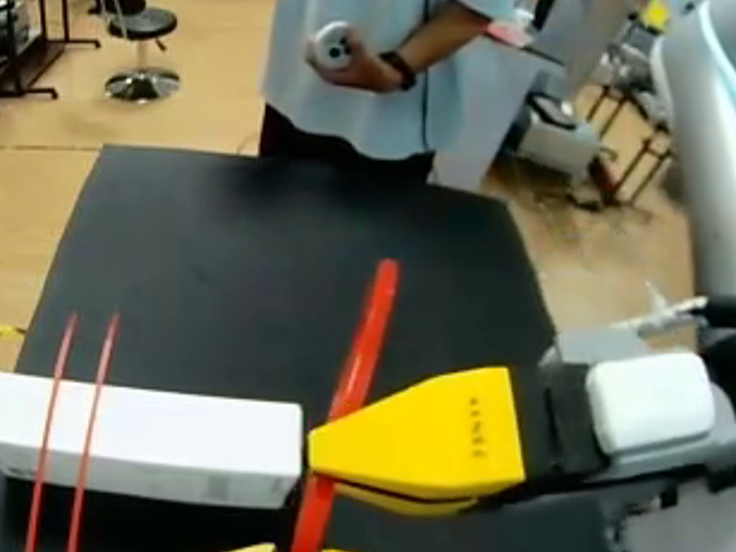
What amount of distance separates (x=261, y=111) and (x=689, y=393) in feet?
7.79

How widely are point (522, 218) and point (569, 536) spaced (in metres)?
1.92

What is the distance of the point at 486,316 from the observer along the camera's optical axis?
68.8cm

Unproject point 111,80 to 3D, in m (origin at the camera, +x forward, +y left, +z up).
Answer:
(2.146, 1.226, 1.010)

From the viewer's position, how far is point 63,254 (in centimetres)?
55.3

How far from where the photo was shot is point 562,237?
229.7 centimetres

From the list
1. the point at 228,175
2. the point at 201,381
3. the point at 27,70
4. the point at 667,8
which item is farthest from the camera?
the point at 667,8

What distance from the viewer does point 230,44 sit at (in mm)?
2675

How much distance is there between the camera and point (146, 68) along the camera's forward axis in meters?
2.25

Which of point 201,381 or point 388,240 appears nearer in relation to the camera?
point 201,381

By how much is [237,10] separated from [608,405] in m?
3.59

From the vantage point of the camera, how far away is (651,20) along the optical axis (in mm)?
3857

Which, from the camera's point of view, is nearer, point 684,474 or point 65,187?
point 684,474

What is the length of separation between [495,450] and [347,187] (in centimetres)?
70.5

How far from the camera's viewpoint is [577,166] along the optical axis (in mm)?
2434

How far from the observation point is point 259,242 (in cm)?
65.6

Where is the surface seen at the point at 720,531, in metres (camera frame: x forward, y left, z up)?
(0.112, -0.111, -0.072)

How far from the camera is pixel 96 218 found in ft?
1.99

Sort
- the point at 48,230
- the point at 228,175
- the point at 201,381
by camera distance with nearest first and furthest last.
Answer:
the point at 201,381 < the point at 228,175 < the point at 48,230

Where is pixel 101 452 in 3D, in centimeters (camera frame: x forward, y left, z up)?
(32.5, 19.8, -13.1)

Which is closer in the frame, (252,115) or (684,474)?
(684,474)

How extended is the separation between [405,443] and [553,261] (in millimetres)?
2201

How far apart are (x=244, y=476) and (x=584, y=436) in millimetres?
317
